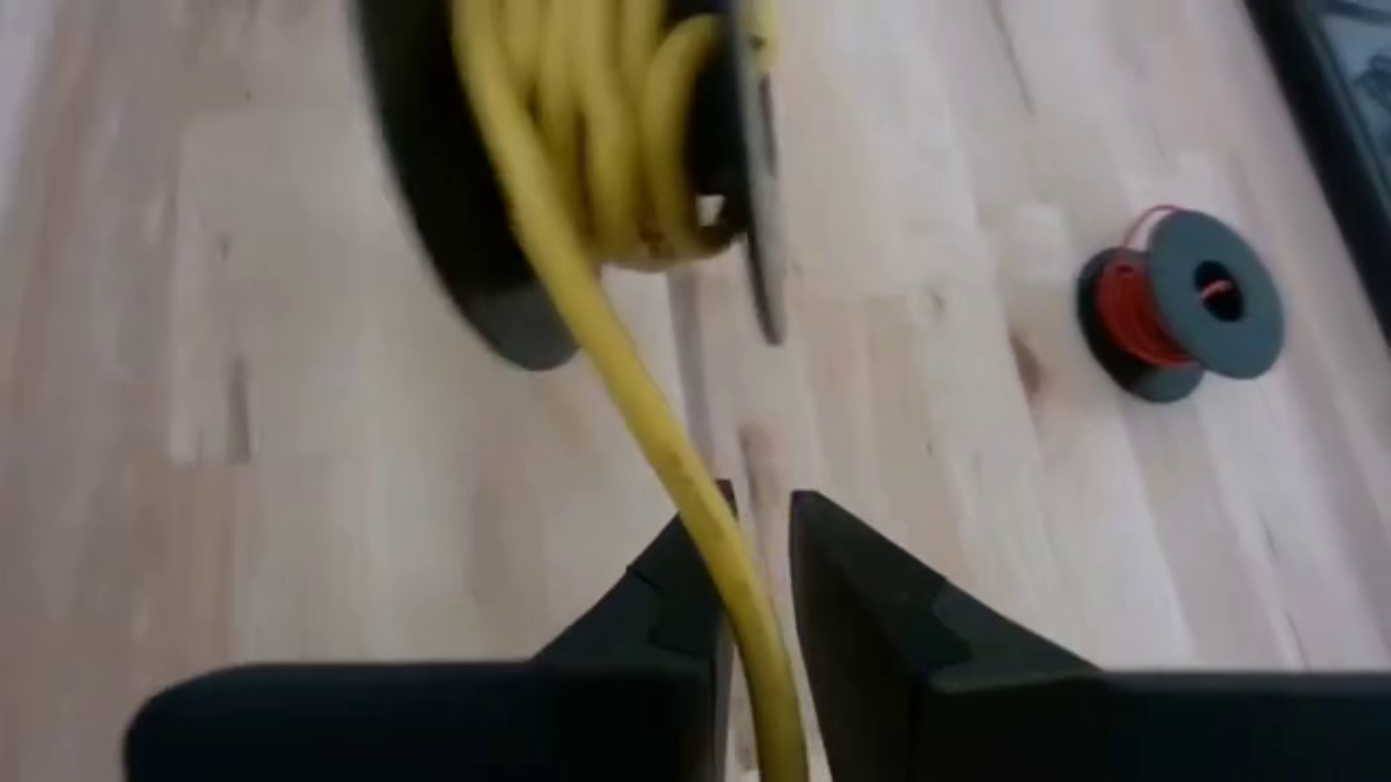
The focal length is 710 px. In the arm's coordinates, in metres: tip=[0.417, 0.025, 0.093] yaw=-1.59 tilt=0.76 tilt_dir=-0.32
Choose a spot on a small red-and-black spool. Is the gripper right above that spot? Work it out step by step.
Small red-and-black spool: pixel (1181, 316)
Going straight down, the gripper lands at: (643, 576)
Error right in the image ≈ 0.185 m
Error up in the image ≈ 0.093 m
Image right, in the arm's axes = (cos(yaw), sin(yaw)) = (cos(-1.59), sin(-1.59)) = (-0.019, -1.000)
Image up, in the arm's axes = (-sin(yaw), cos(yaw)) = (1.000, -0.019)
Move = error right × image right + error up × image up = 0.185 × (-0.019, -1.000) + 0.093 × (1.000, -0.019) = (0.089, -0.187) m
Goal = tip + move = (0.417, 0.025) + (0.089, -0.187) = (0.506, -0.162) m
Length of the move = √(0.089² + (-0.187)²) = 0.207 m
Lined up (within 0.02 m)? 0.207 ≥ 0.02, so no
